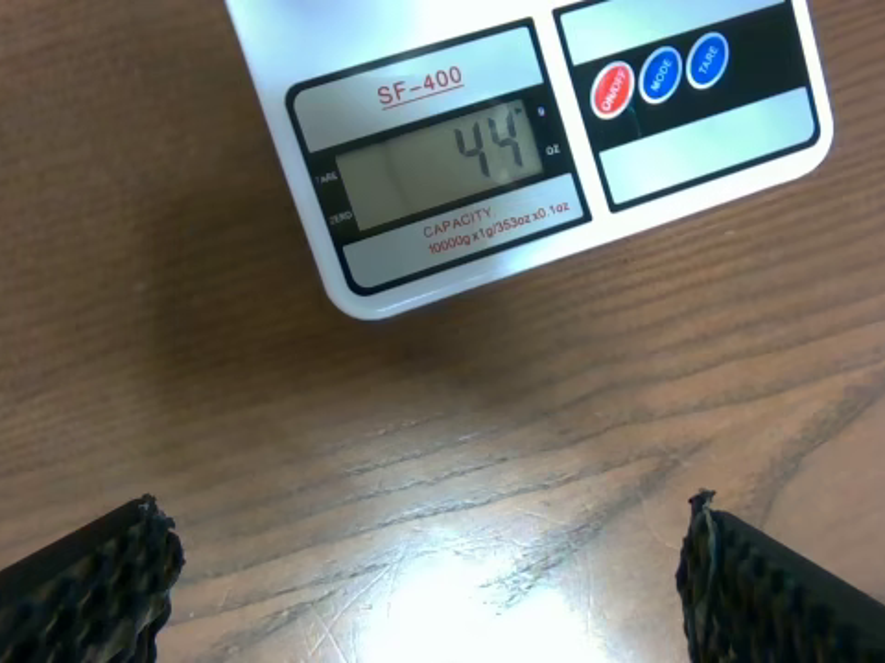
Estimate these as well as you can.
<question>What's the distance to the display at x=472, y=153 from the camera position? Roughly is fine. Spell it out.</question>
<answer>one hundred fifty-four millimetres</answer>
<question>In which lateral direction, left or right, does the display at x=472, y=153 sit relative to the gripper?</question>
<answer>right</answer>
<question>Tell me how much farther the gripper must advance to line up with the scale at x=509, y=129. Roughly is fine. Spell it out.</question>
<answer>ninety-one millimetres</answer>
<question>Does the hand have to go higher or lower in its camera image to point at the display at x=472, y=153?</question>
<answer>up</answer>
